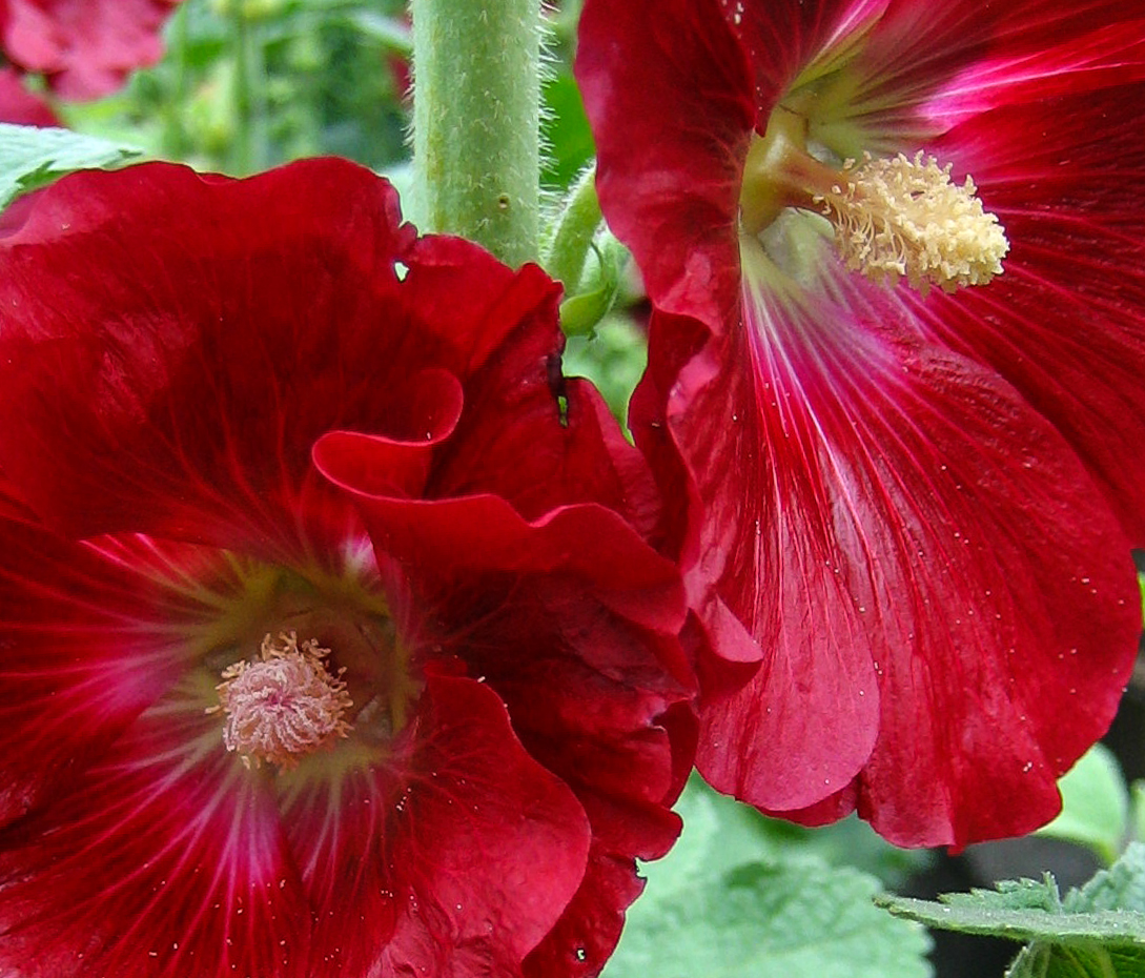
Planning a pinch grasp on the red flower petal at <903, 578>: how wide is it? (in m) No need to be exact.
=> Approximately 0.05 m
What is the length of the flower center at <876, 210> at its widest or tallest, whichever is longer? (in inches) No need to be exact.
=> Approximately 1 in
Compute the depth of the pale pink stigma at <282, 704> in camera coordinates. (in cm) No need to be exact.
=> Approximately 20 cm
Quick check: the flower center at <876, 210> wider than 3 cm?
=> No
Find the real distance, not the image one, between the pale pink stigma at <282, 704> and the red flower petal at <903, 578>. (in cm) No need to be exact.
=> Approximately 6 cm
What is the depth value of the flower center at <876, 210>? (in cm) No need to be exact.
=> Approximately 22 cm
